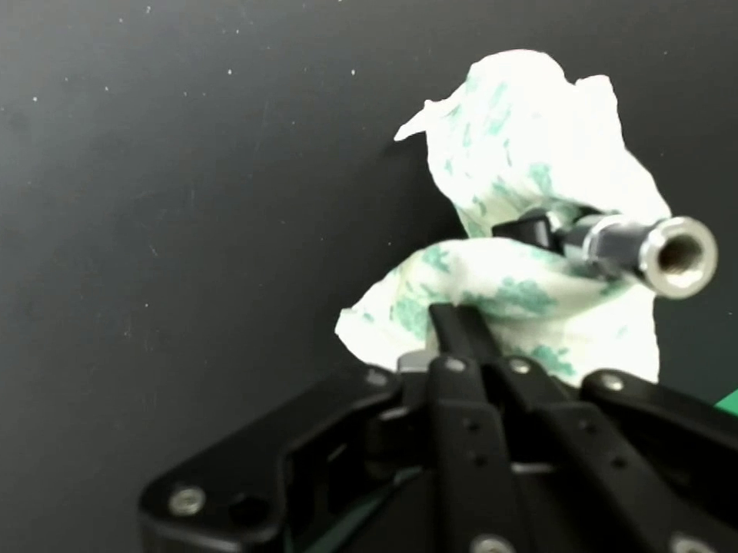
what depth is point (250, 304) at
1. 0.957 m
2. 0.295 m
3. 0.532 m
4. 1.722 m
2.
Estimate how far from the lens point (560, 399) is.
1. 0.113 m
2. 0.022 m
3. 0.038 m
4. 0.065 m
1.
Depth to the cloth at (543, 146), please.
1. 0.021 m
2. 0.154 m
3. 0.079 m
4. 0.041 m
2.
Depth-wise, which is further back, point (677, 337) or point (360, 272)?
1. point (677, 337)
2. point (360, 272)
1.
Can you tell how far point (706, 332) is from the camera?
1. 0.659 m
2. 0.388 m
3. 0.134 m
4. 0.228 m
2.
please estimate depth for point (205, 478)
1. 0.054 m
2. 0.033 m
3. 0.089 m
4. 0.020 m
3.
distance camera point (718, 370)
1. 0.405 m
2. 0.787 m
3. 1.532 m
1.
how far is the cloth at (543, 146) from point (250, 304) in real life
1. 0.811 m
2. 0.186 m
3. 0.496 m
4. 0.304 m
2.
